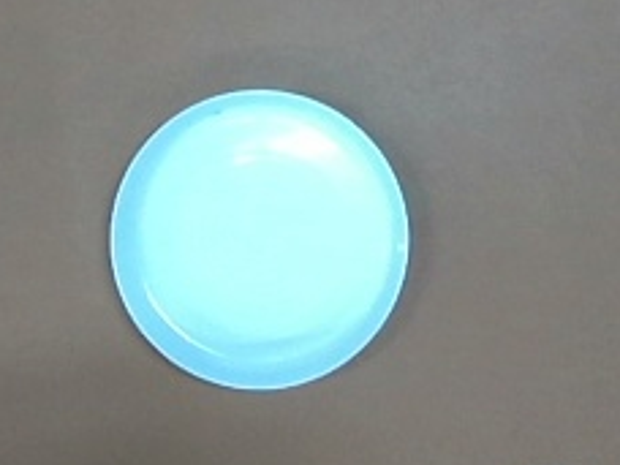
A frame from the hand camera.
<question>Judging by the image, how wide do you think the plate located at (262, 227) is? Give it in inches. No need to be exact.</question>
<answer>approx. 7 in</answer>
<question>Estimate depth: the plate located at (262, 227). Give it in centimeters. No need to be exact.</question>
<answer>approx. 67 cm</answer>
